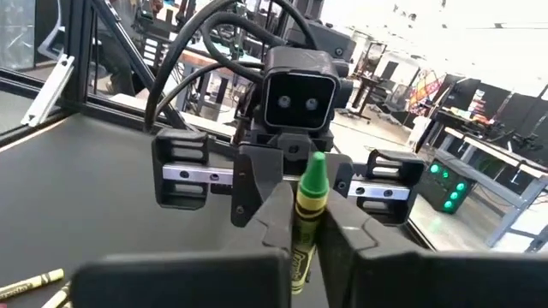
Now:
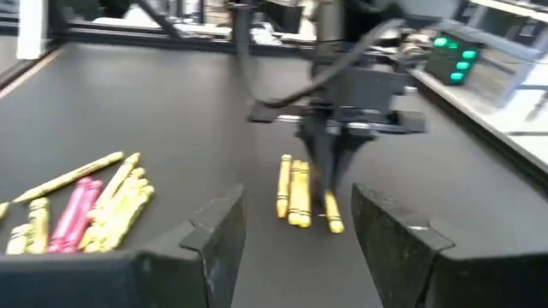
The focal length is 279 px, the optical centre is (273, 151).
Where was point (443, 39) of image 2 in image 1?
[437, 167]
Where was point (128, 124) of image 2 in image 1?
[88, 226]
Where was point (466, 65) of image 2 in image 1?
[456, 196]
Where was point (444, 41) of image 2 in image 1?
[438, 169]
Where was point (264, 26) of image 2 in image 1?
hidden
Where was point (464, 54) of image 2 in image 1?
[457, 185]
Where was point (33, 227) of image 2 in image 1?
out of view
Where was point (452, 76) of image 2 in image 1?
[445, 204]
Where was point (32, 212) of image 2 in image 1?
out of view
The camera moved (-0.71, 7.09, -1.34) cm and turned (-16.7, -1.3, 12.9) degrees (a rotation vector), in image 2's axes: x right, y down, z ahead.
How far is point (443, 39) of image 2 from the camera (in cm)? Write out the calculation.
Same point in image 1: (437, 167)
Lens distortion: small
Without the rotation = (437, 167) rotated by (16.7, 1.3, -12.9) degrees = (443, 44)
Disparity in y = 44 − 39 = 5 px, too small to triangulate
Depth ≈ 303.1 cm
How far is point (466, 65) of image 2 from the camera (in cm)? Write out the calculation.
Same point in image 1: (456, 196)
Lens distortion: small
Without the rotation = (456, 196) rotated by (16.7, 1.3, -12.9) degrees = (465, 70)
Disparity in y = 70 − 65 = 5 px, too small to triangulate
Depth ≈ 286.6 cm
